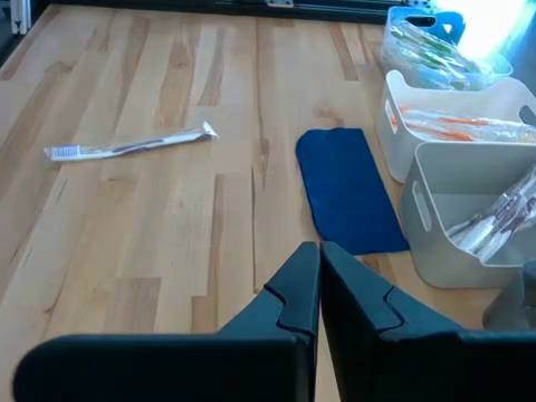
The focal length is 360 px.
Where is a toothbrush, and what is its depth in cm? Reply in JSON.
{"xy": [66, 152], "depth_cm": 42.6}
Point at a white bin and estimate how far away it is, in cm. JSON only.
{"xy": [463, 172], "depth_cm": 42.2}
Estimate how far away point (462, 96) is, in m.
0.500
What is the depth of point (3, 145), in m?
0.427
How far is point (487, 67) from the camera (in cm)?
51.1
